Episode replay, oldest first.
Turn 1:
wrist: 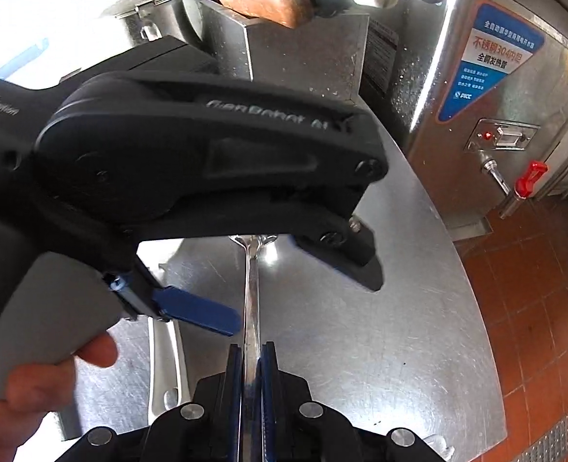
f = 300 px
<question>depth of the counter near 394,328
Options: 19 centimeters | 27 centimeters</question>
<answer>19 centimeters</answer>
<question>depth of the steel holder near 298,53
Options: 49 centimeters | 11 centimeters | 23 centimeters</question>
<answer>23 centimeters</answer>
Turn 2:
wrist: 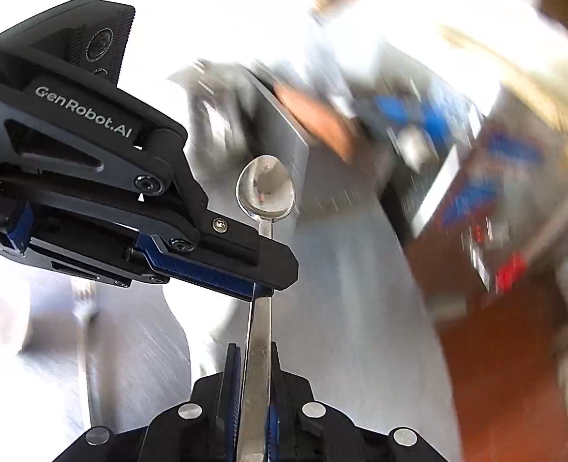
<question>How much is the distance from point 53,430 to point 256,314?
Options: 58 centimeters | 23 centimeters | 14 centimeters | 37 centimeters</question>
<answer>23 centimeters</answer>
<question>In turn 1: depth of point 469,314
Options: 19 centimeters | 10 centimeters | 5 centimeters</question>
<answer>19 centimeters</answer>
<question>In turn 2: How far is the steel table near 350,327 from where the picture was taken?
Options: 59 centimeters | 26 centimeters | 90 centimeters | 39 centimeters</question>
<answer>26 centimeters</answer>
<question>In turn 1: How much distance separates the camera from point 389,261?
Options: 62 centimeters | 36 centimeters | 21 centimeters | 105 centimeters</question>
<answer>21 centimeters</answer>
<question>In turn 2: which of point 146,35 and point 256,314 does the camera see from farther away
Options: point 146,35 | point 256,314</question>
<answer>point 146,35</answer>
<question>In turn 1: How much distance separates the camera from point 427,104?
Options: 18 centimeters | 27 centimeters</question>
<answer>27 centimeters</answer>
